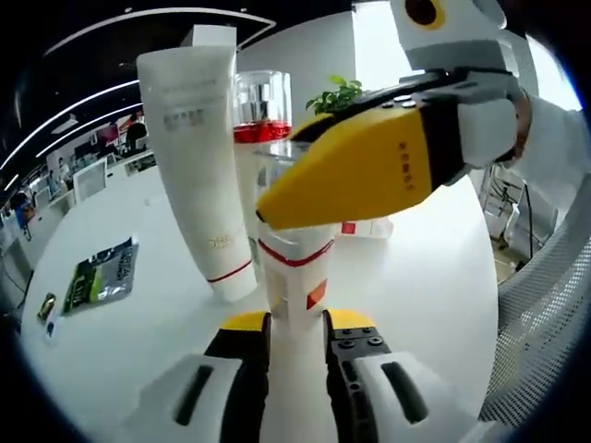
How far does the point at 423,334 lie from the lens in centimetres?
10.7

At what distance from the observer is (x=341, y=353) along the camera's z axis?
6.4cm

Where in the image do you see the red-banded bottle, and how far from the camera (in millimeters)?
[294,277], 80 millimeters

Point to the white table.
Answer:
[138,341]

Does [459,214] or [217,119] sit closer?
[217,119]

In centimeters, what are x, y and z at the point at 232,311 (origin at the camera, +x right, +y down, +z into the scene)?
(-5.4, 7.2, 13.8)

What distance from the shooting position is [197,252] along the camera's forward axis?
0.115 metres

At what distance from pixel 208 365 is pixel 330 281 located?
12.9cm

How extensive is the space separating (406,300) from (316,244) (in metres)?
0.123

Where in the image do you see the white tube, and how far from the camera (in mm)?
[199, 158], 90 mm

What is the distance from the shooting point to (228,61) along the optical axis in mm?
80

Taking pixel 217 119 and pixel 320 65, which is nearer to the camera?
pixel 217 119

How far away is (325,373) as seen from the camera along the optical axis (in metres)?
0.095

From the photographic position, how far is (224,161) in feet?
0.333

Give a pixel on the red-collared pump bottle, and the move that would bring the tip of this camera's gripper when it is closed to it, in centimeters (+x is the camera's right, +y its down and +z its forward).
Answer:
(260, 111), offset (-2.2, -12.1, -1.5)

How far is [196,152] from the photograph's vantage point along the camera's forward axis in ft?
0.289

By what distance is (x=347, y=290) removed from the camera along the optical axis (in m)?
0.155

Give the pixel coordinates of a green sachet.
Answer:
(102, 274)

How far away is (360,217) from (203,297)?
154 millimetres

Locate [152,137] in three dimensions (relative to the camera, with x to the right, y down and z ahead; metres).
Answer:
(-0.078, -0.045, 0.075)

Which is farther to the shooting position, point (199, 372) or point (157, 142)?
point (157, 142)

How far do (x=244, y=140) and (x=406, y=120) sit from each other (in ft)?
0.312
